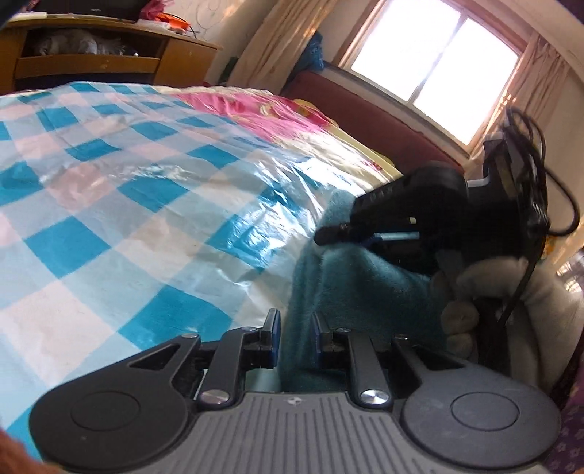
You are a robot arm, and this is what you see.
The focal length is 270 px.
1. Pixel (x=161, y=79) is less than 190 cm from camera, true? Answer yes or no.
yes
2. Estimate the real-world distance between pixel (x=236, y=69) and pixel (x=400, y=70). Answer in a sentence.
A straight line from pixel (x=236, y=69) to pixel (x=400, y=70) would be 137.2 cm long.
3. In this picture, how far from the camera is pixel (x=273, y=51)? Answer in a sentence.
Along the camera's viewing axis, pixel (x=273, y=51) is 164.9 cm out.
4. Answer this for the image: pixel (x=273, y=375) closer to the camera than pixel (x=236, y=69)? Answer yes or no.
yes
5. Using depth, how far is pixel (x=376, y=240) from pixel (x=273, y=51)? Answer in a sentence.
A straight line from pixel (x=376, y=240) to pixel (x=273, y=51) would be 210.7 cm long.
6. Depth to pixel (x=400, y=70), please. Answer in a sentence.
In camera coordinates, pixel (x=400, y=70) has a depth of 181.3 cm.
